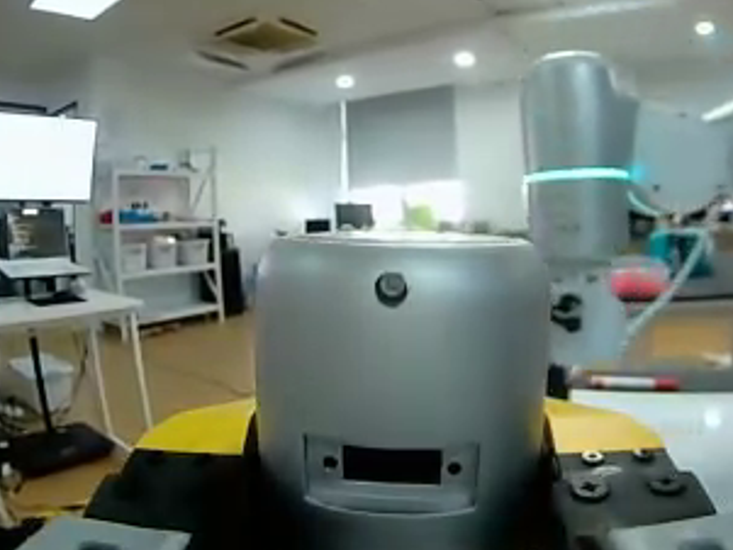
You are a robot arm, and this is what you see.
Prompt: Tell me the distance from the viewpoint to point (592, 247).
Response: 0.41 m

Prompt: Compute the depth of point (30, 380) in camera coordinates.
Response: 2.30 m

Prompt: If you measured from the camera, would point (144, 62) or point (347, 15) be closer?
Response: point (347, 15)

Prompt: please estimate depth for point (378, 81)
Response: 5.19 m

Prompt: When you look at this photo, can you tell me which of the two, point (15, 324) or point (196, 302), is positioned farther away from the camera that took it?
Response: point (196, 302)

